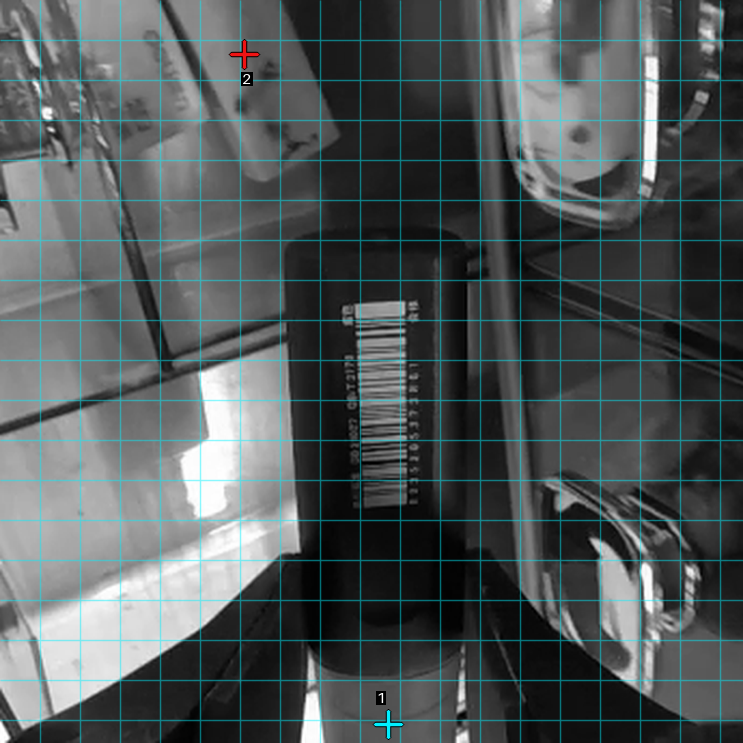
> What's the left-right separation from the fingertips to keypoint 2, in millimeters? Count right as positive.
-28
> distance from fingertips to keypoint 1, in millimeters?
26
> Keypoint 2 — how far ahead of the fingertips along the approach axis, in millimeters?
84
